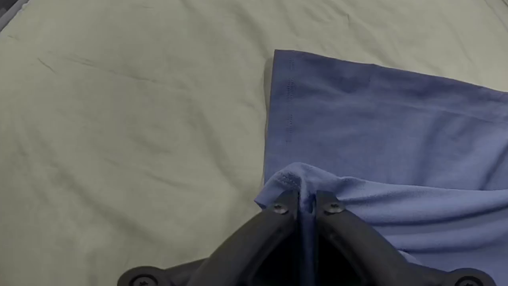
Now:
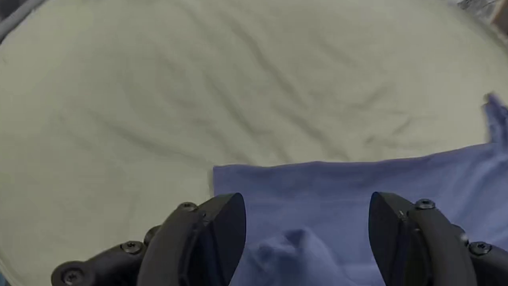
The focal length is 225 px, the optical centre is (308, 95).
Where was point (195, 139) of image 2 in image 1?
[164, 202]
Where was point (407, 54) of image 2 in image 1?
[466, 55]
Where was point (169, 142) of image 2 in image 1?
[130, 202]
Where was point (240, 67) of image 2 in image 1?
[237, 77]
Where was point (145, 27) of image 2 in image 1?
[123, 16]
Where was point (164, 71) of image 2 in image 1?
[133, 82]
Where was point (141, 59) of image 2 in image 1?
[108, 64]
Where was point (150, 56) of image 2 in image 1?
[120, 59]
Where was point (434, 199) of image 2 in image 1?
[491, 274]
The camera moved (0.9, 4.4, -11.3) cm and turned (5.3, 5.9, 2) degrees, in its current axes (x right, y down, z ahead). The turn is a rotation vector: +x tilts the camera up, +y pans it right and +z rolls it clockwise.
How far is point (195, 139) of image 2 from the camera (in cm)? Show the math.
Same point in image 1: (164, 202)
Lens distortion: too large to triangulate
Estimated depth ≈ 22.4 cm
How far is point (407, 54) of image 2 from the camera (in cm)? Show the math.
Same point in image 1: (466, 55)
Lens distortion: too large to triangulate
Estimated depth ≈ 44.3 cm
